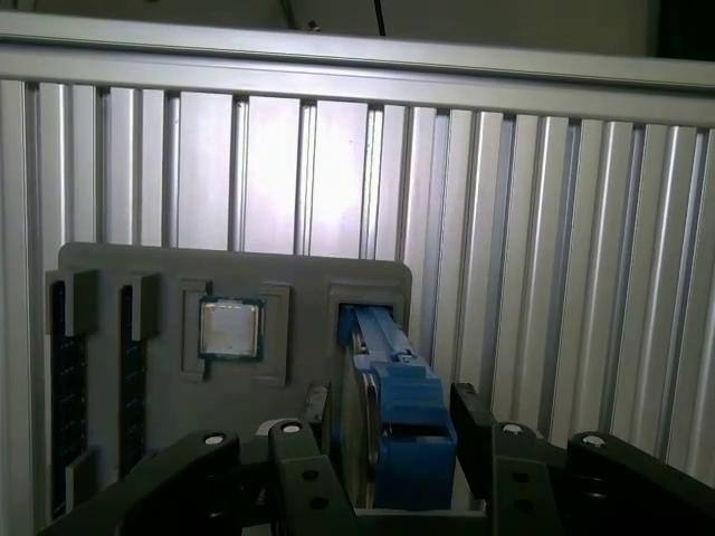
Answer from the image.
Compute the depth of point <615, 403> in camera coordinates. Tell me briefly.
0.280 meters, roughly.
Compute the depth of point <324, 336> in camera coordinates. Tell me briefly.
0.259 meters, roughly.
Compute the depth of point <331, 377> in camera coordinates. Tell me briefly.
0.262 meters, roughly.
